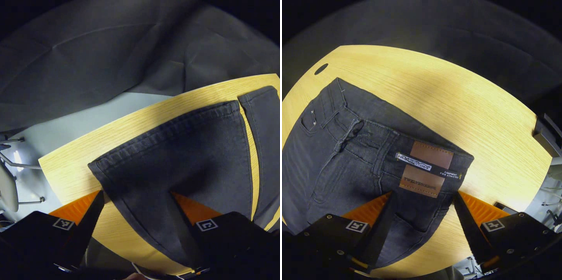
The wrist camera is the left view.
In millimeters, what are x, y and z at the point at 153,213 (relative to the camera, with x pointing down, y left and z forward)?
(106, -18, 130)

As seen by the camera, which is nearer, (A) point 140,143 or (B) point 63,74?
(A) point 140,143

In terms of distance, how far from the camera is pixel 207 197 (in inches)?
5.15

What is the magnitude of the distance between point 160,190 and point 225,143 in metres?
0.10

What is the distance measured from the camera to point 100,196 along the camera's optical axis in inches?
5.07

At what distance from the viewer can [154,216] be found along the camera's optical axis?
0.13m

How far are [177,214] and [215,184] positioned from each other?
0.07 metres

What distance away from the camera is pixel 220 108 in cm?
13.0

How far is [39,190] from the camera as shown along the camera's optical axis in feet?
3.22

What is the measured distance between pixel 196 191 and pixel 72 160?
161mm

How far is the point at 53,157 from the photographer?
13.7 centimetres

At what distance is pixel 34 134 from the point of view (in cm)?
97.7

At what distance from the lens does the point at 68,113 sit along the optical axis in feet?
2.82

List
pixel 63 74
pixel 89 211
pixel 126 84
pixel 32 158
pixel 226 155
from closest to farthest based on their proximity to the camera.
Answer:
pixel 89 211 → pixel 226 155 → pixel 63 74 → pixel 126 84 → pixel 32 158

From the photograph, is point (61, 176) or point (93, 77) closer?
point (61, 176)

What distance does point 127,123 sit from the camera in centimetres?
13.7

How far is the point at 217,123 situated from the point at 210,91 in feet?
0.17

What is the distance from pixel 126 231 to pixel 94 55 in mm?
576

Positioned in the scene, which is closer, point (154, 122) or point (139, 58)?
point (154, 122)

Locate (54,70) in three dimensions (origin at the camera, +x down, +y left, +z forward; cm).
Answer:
(-31.4, 32.9, 32.5)

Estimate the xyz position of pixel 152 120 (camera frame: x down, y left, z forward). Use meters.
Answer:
(-0.025, -0.014, 0.138)

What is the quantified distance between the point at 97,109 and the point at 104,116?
0.09m

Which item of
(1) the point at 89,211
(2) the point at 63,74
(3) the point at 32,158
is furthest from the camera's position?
(3) the point at 32,158
